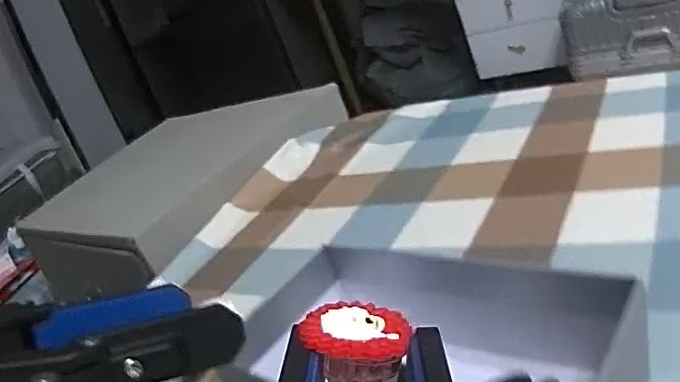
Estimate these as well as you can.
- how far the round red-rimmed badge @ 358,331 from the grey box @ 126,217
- 52.9 cm
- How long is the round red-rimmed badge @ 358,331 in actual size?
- 2.3 cm
